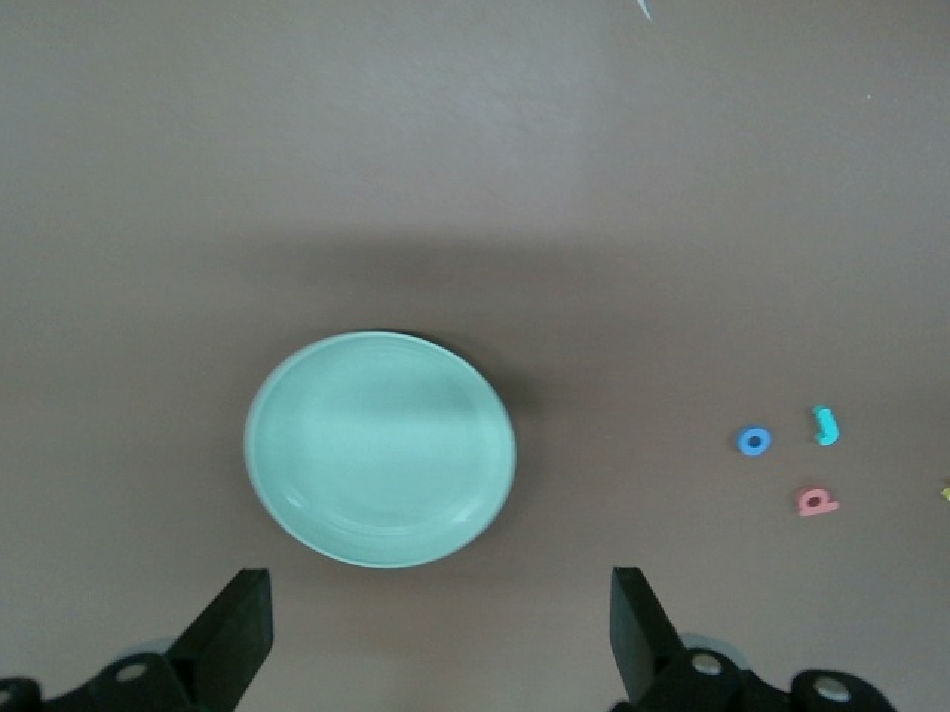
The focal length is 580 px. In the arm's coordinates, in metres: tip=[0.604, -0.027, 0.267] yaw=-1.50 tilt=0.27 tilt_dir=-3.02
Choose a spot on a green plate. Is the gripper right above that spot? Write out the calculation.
Green plate: at (380, 438)
Spot straight below the gripper: (458, 313)
Gap right in the picture ≈ -0.064 m
Gap up in the picture ≈ -0.096 m
Picture right, in the arm's axes = (cos(yaw), sin(yaw)) = (cos(-1.50), sin(-1.50)) = (0.071, -0.997)
Picture up, in the arm's axes = (-sin(yaw), cos(yaw)) = (0.997, 0.071)
Move = gap right × picture right + gap up × picture up = -0.064 × (0.071, -0.997) + (-0.096) × (0.997, 0.071) = (-0.100, 0.057) m
New position = tip + move = (0.604, -0.027) + (-0.100, 0.057) = (0.504, 0.030) m
Distance to move = √((-0.100)² + 0.057²) = 0.115 m
Lined up (within 0.02 m)? 0.115 ≥ 0.02, so no
